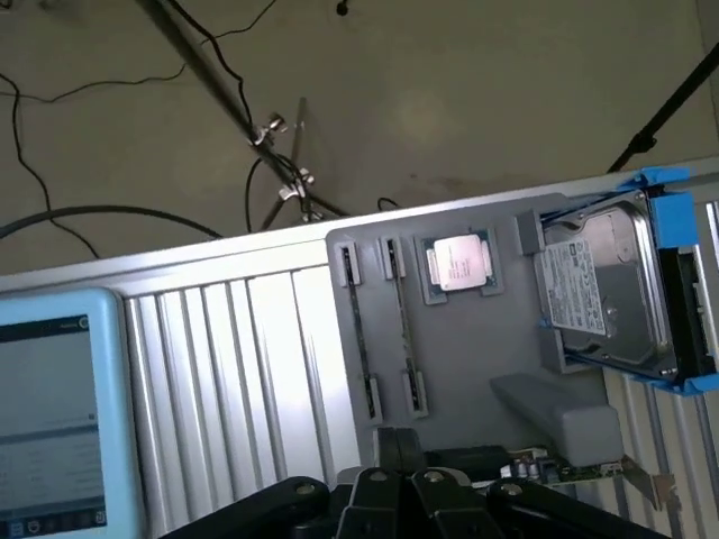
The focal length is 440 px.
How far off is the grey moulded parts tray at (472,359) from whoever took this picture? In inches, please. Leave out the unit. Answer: 14.4
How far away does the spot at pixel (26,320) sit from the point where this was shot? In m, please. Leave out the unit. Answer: 0.344
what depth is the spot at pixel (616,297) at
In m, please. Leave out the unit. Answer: 0.252
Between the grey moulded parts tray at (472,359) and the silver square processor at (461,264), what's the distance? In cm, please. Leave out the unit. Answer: 8.0
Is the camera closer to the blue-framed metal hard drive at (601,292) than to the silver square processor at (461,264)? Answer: yes
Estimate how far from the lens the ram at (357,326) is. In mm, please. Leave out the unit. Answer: 364
